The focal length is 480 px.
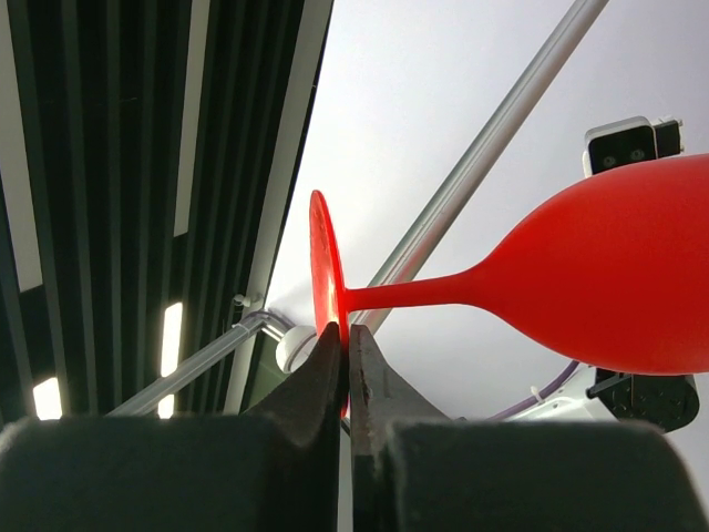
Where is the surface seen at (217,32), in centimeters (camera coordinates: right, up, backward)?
(-55.7, 94.7, -194.3)

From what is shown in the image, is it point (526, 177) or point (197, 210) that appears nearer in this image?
point (526, 177)

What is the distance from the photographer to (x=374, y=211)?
84.9cm

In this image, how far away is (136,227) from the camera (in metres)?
2.143

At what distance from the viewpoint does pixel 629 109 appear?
1.897 feet

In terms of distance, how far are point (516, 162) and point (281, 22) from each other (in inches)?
74.59

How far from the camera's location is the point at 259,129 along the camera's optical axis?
97.12 inches

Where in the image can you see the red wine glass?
[653,261]

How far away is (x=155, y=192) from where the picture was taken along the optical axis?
212.2 centimetres

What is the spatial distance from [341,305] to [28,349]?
7.659 ft

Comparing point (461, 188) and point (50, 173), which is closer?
point (461, 188)

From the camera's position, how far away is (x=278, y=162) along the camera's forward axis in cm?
271.2

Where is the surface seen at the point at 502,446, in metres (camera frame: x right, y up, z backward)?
(0.010, -0.012, -0.032)

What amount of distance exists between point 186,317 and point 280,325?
1936 millimetres

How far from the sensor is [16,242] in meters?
1.685

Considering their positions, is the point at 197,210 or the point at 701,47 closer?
the point at 701,47

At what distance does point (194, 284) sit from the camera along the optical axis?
2.712 m

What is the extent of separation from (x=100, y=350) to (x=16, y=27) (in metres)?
1.524
